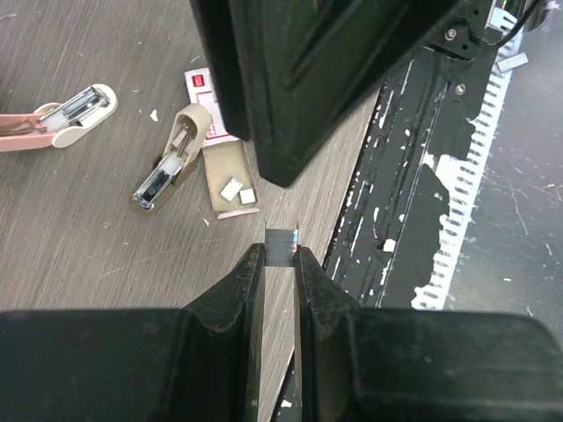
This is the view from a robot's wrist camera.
1. What depth would a depth sensor at the camera report for the spot at pixel 80,78? Roughly is fine.
approx. 12 inches
2. Camera distance of the spot at pixel 483,251? Roughly is fine.
approx. 14 inches
3. Looking at this photo, what's the depth of the spot at pixel 497,149? Roughly is fine.
approx. 14 inches
4. Is the spot at pixel 189,354 nearer to the point the photo was taken from than the spot at pixel 395,61? Reply YES or NO.
YES
5. Depth-wise, the spot at pixel 508,171 or the spot at pixel 251,88: which comes first?
the spot at pixel 251,88
6. How far are the spot at pixel 395,61 and the spot at pixel 508,171 from each other? Roughly is fine.
approx. 13 inches
7. The spot at pixel 251,88 from the spot at pixel 483,251, distance? Roughly is fine.
approx. 13 inches
